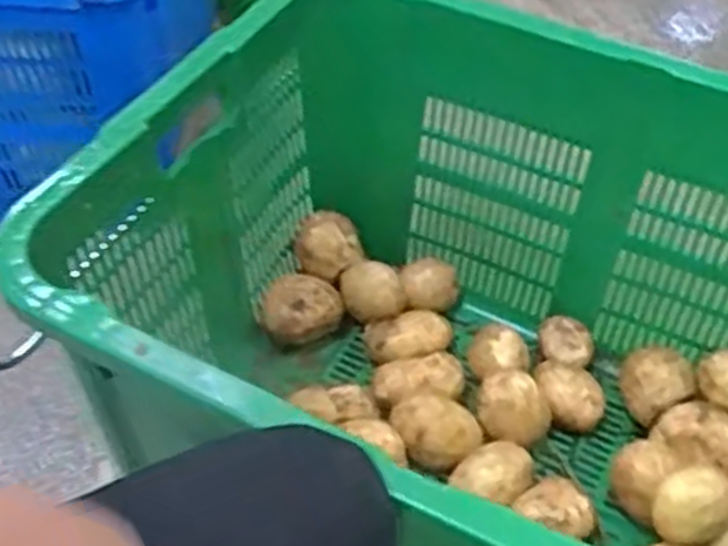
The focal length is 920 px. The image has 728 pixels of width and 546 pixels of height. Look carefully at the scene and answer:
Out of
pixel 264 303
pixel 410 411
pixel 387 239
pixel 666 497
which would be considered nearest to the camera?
pixel 666 497

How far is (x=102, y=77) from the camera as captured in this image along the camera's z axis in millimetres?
977

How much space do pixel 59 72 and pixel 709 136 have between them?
65.2 centimetres

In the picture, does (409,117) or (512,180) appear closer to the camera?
(512,180)

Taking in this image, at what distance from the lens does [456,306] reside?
104.3 cm

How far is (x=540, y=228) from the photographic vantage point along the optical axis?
37.61 inches

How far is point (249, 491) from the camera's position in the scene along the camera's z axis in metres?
0.45

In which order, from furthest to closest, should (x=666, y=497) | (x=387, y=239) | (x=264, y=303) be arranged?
(x=387, y=239), (x=264, y=303), (x=666, y=497)

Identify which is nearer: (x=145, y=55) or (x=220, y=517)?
(x=220, y=517)

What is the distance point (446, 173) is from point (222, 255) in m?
0.35

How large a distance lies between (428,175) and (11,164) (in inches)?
19.26

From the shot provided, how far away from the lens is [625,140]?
83.8 cm

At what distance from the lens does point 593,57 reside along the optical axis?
799 millimetres

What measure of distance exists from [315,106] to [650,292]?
0.52m

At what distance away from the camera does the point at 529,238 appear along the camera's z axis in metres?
0.97

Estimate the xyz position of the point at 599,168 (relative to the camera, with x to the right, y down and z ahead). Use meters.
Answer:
(0.226, -0.101, 0.875)

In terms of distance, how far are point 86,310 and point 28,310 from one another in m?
0.04

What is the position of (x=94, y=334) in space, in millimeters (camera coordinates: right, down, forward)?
(-163, 37, 561)

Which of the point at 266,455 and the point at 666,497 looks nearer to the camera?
the point at 266,455

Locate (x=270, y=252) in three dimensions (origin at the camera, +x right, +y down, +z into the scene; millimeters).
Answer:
(-101, -23, 1001)

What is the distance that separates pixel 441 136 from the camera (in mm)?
941

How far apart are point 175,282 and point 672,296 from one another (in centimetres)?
48.7

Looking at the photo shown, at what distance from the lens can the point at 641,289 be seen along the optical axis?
0.93 meters
